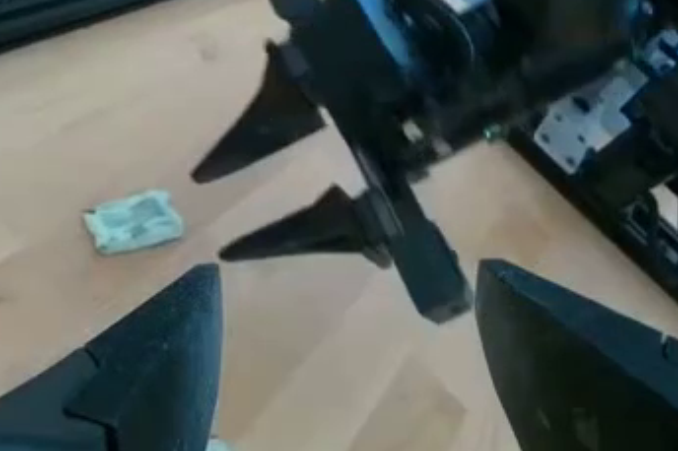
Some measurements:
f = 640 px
> how far away is the sachet seen at [135, 221] from the camera in this shot
Approximately 35.8 cm.
> How long is the sachet seen at [135, 221]?
Approximately 5.2 cm.
